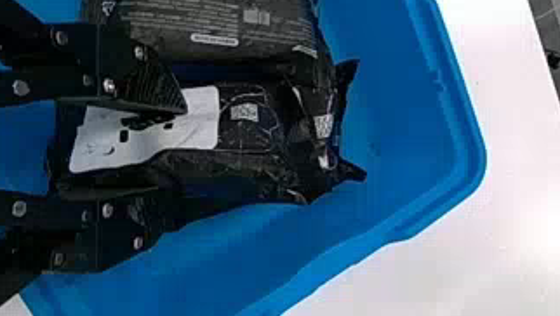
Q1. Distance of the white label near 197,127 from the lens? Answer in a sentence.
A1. Along the camera's viewing axis, the white label near 197,127 is 7 in out.

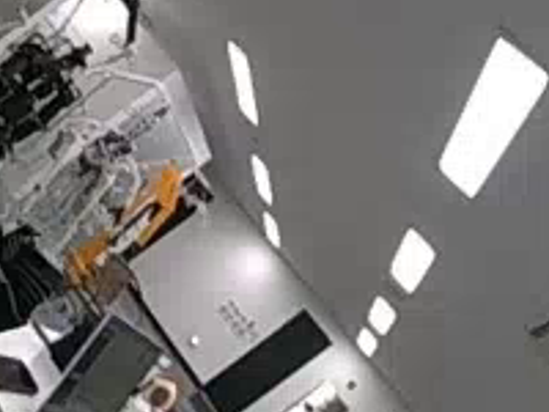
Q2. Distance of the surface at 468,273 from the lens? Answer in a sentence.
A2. Along the camera's viewing axis, the surface at 468,273 is 179 in out.

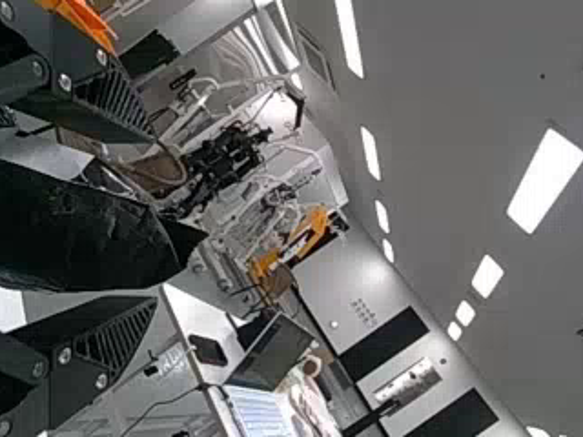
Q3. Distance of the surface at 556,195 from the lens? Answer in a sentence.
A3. Along the camera's viewing axis, the surface at 556,195 is 107 in out.

